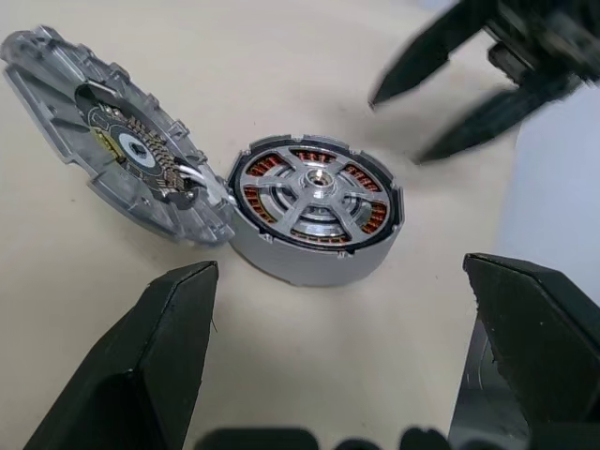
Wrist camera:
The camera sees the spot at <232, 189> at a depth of 15 centimetres.
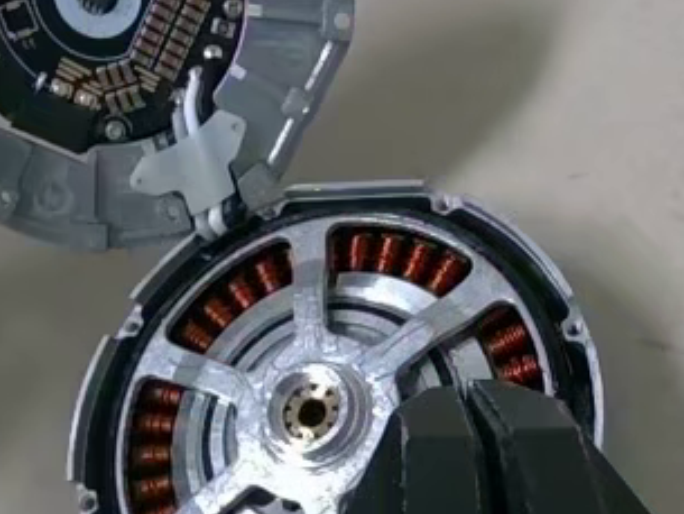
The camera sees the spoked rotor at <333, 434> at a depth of 14 centimetres.
